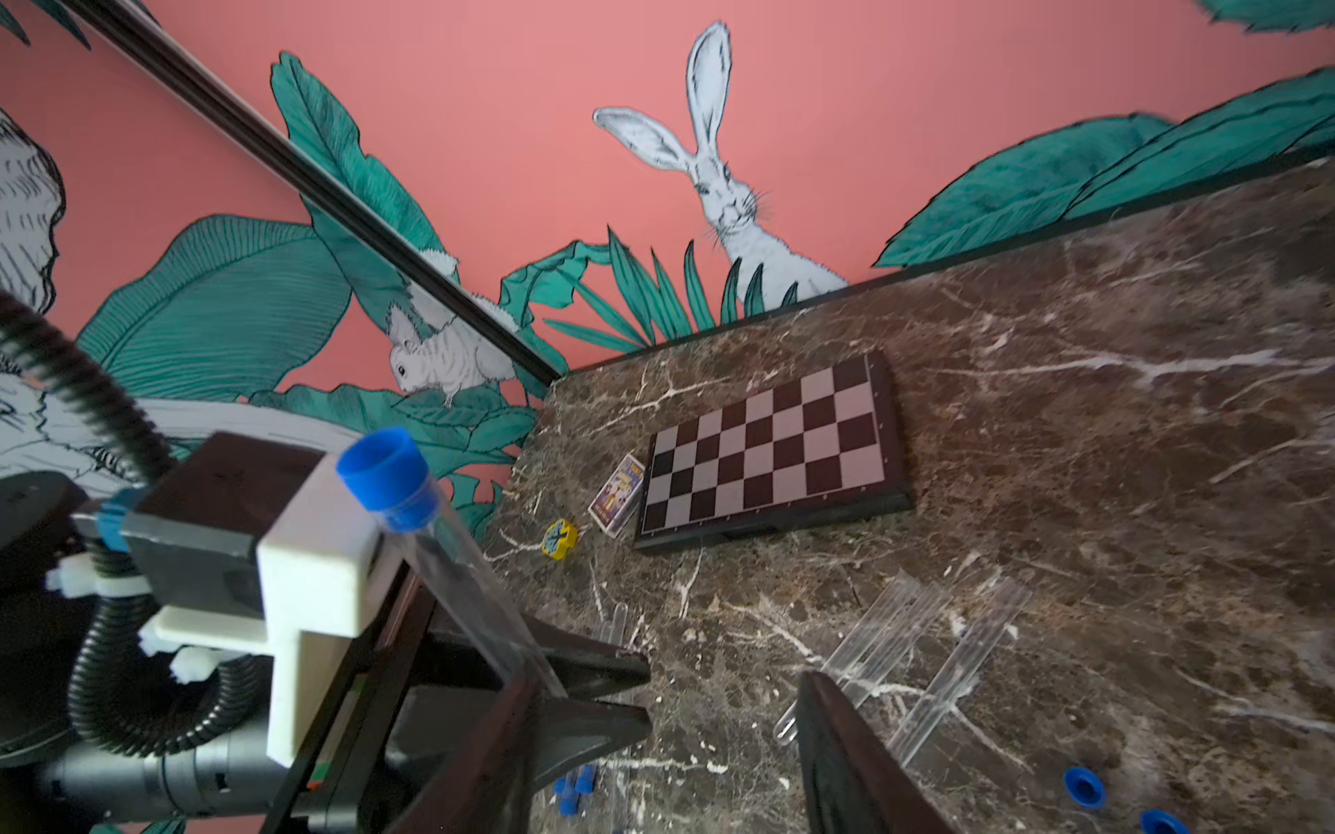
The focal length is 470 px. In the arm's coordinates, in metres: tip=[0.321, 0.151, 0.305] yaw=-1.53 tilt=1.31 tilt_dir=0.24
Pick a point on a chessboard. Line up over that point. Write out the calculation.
Chessboard: at (795, 459)
Going straight down, the gripper lands: below the image
Gap right in the image ~ -0.038 m
Gap up in the image ~ 0.258 m
Image right, in the arm's axes = (cos(yaw), sin(yaw)) = (cos(-1.53), sin(-1.53)) = (0.041, -0.999)
Image up, in the arm's axes = (-sin(yaw), cos(yaw)) = (0.999, 0.041)
Move = gap right * image right + gap up * image up = -0.038 * (0.041, -0.999) + 0.258 * (0.999, 0.041) = (0.256, 0.049) m
Goal = tip + move = (0.321, 0.151) + (0.256, 0.049) = (0.577, 0.200) m
Length of the move = sqrt(0.256**2 + 0.049**2) = 0.261 m
Lined up already (within 0.02 m)? 0.261 >= 0.02, so no
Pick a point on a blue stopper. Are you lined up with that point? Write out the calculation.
Blue stopper: at (382, 464)
Going straight down, the gripper lands: below the image
Gap right in the image ~ -0.031 m
Gap up in the image ~ 0.032 m
Image right, in the arm's axes = (cos(yaw), sin(yaw)) = (cos(-1.53), sin(-1.53)) = (0.041, -0.999)
Image up, in the arm's axes = (-sin(yaw), cos(yaw)) = (0.999, 0.041)
Move = gap right * image right + gap up * image up = -0.031 * (0.041, -0.999) + 0.032 * (0.999, 0.041) = (0.031, 0.032) m
Goal = tip + move = (0.321, 0.151) + (0.031, 0.032) = (0.352, 0.183) m
Length of the move = sqrt(0.031**2 + 0.032**2) = 0.045 m
Lined up (within 0.02 m)? 0.045 >= 0.02, so no
